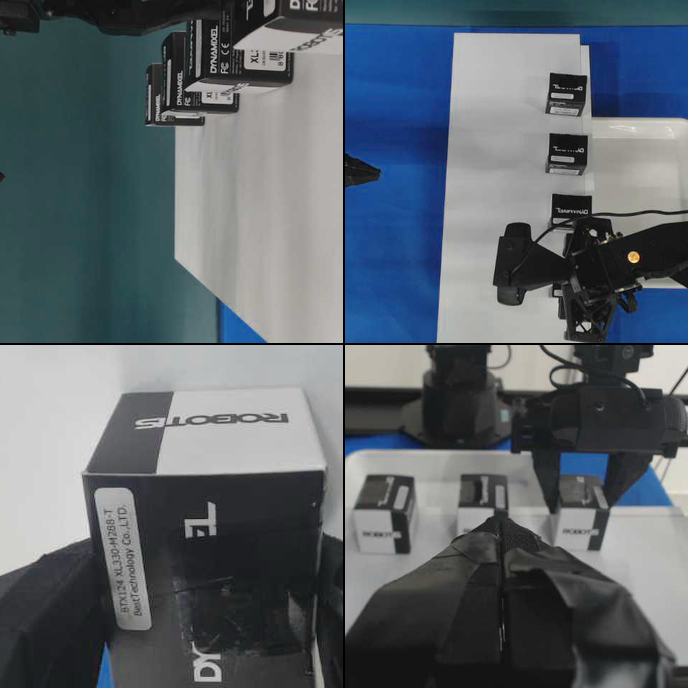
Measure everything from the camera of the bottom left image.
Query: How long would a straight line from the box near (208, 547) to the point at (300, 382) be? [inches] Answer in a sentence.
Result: Measured in 3D, the distance from the box near (208, 547) to the point at (300, 382) is 2.6 in.
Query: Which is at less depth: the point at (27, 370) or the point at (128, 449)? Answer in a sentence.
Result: Of the point at (27, 370) and the point at (128, 449), the camera is closer to the point at (128, 449).
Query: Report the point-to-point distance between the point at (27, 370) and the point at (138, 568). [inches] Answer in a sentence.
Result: The distance separating the point at (27, 370) and the point at (138, 568) is roughly 2.9 in.
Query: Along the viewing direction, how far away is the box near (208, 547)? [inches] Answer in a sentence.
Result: From where the picture was taken, the box near (208, 547) is about 5.1 in away.
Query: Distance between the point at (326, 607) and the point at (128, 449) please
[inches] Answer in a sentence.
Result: Taking depth into account, the point at (326, 607) and the point at (128, 449) are 2.0 in apart.
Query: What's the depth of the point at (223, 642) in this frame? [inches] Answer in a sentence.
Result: The point at (223, 642) sits 5.5 in from the camera.
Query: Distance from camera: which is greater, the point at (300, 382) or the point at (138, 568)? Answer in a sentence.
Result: Between the point at (300, 382) and the point at (138, 568), the one lying at greater depth is the point at (300, 382).
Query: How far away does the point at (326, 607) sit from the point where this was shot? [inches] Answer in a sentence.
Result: In camera coordinates, the point at (326, 607) has a depth of 5.0 in.
